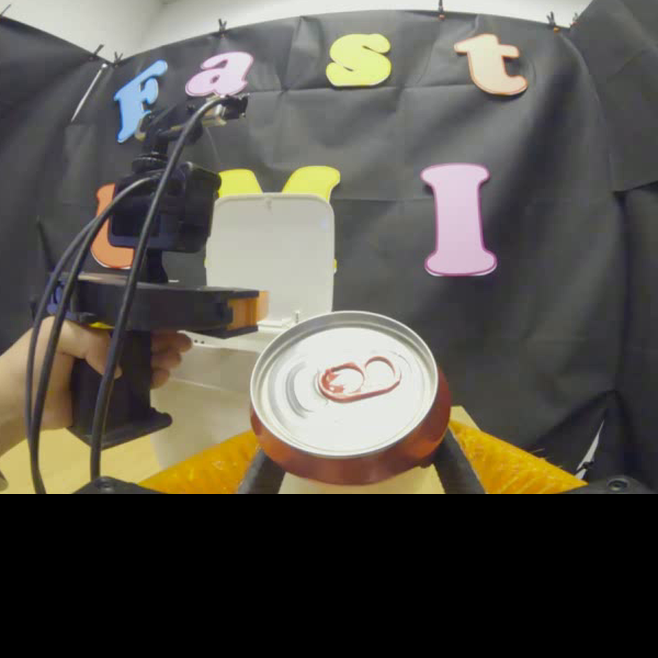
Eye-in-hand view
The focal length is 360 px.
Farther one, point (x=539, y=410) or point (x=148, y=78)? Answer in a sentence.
Comparing point (x=148, y=78) and point (x=539, y=410), the more distant object is point (x=148, y=78).

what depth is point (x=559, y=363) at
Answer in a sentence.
Point (x=559, y=363) is at a depth of 67.4 cm.

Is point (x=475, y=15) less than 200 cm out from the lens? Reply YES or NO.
YES

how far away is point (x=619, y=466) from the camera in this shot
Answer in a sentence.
From where the picture was taken, point (x=619, y=466) is about 46.5 cm away.

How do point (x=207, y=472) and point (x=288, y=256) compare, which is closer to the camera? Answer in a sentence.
Between point (x=207, y=472) and point (x=288, y=256), the lens is nearest to point (x=207, y=472).

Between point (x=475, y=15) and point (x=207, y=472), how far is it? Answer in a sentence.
The distance of point (x=207, y=472) from point (x=475, y=15) is about 132.9 cm.

